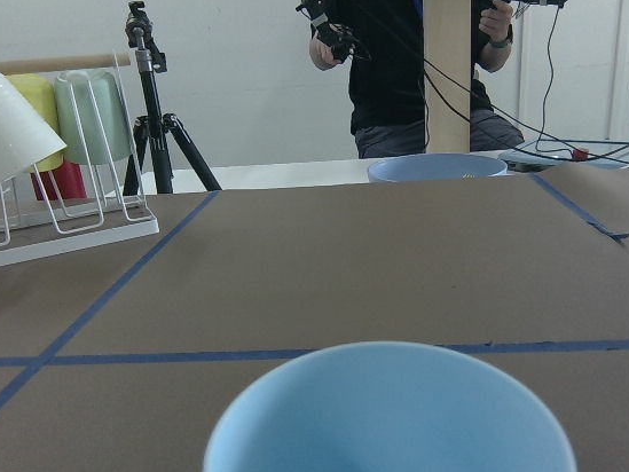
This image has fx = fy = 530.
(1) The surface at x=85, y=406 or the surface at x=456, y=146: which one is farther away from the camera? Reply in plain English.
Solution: Farther: the surface at x=456, y=146
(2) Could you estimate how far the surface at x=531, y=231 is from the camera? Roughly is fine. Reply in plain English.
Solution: The camera is 47 cm from the surface at x=531, y=231.
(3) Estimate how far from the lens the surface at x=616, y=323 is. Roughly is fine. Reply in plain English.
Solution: I'd say 31 cm.
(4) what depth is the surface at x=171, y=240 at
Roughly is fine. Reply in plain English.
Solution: The camera is 53 cm from the surface at x=171, y=240.
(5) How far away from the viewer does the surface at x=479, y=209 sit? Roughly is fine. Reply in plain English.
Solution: Around 54 cm.
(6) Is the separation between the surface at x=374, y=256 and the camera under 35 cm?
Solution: No.
